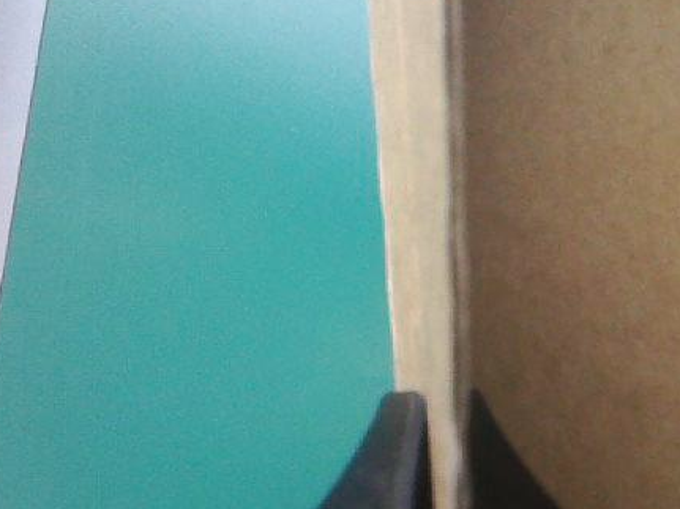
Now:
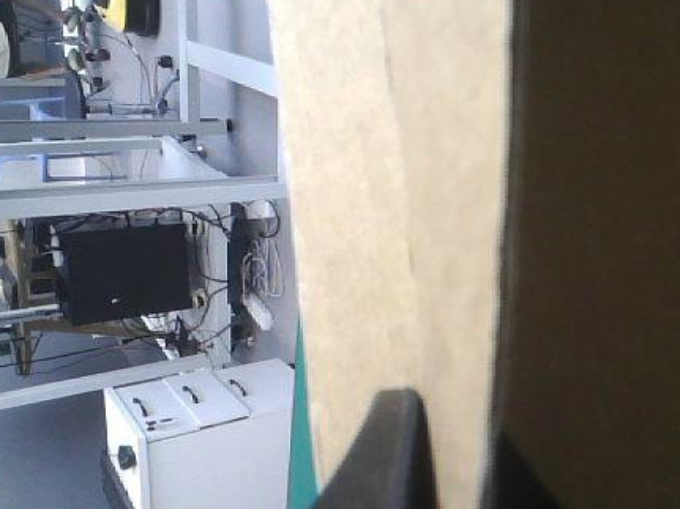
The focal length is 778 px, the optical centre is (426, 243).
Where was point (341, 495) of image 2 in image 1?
on the gripper
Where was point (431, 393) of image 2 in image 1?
moved
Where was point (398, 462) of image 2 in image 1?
on the gripper
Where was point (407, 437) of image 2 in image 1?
on the gripper
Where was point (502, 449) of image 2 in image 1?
on the gripper
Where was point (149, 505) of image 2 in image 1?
out of view
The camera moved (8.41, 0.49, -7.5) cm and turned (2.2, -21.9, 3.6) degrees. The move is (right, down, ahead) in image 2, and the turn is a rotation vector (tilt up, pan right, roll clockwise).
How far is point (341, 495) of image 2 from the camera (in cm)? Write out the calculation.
Same point in image 1: it moves with the camera, so can't triangulate
Depth by eye ≈ 8.7 cm
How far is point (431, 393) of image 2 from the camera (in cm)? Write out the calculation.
Same point in image 1: it moved, so can't triangulate
Depth by eye ≈ 10.6 cm
